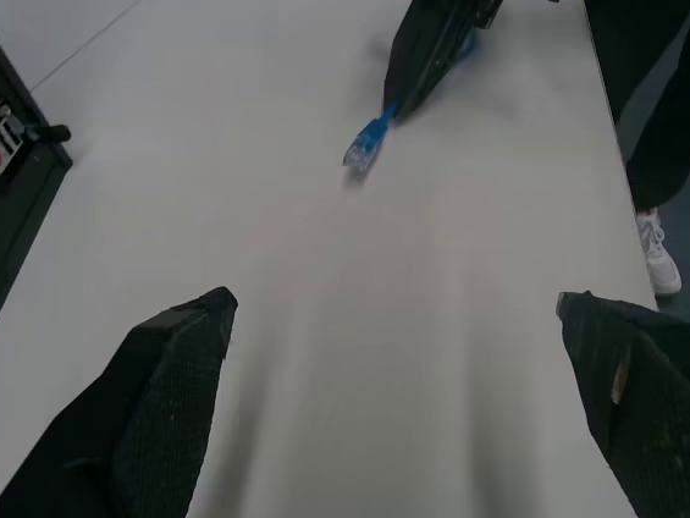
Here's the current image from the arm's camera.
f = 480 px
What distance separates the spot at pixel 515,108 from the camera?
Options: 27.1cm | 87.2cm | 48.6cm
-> 27.1cm
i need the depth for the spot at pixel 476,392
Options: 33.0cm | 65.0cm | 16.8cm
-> 16.8cm
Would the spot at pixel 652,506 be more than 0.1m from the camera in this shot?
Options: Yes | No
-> No
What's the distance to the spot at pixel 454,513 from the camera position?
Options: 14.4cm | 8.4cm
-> 14.4cm
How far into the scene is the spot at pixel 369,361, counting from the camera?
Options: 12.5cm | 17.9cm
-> 17.9cm
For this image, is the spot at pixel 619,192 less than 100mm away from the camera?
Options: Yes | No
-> No
